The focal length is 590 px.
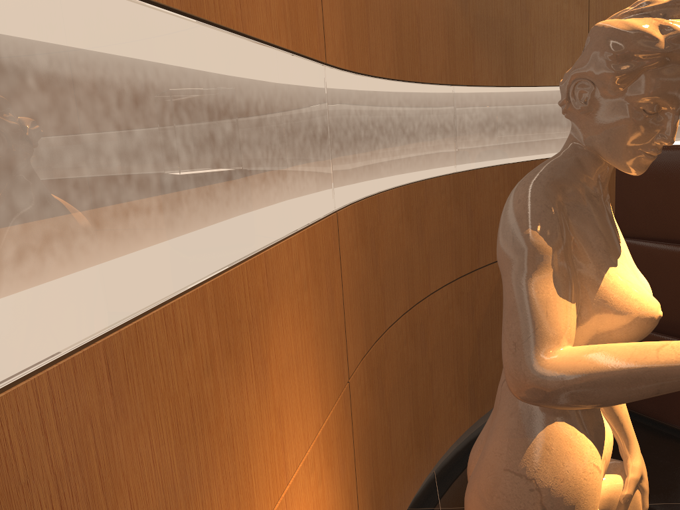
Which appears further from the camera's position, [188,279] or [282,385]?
[282,385]

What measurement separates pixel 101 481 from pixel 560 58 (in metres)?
3.40

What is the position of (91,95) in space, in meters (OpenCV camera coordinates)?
(-0.29, -0.18, 0.68)

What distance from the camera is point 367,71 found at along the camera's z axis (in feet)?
6.50

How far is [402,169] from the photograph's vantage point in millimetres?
2339

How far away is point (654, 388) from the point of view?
0.78 meters

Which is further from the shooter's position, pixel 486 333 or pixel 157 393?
pixel 486 333

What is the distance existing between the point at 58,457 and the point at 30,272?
7.7 inches

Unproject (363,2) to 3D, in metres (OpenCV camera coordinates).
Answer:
(0.08, -0.83, 1.94)

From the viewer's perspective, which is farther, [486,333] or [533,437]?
[486,333]

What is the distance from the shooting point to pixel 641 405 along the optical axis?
324cm

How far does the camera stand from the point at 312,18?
1485 mm

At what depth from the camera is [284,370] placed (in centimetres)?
125

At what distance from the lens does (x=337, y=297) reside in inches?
65.5

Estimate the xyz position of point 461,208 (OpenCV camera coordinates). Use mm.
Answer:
(590, -225, 2865)

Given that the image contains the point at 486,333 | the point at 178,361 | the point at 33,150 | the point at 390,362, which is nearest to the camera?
the point at 33,150

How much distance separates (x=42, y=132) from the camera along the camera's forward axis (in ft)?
1.98

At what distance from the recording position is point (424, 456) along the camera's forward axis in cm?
265

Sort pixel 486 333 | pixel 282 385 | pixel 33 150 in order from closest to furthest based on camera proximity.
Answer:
pixel 33 150 → pixel 282 385 → pixel 486 333

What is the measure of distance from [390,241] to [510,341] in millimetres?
1348

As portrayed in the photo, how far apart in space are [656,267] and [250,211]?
264cm

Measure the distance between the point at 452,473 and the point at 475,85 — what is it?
6.25 feet

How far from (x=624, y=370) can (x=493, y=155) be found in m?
2.44
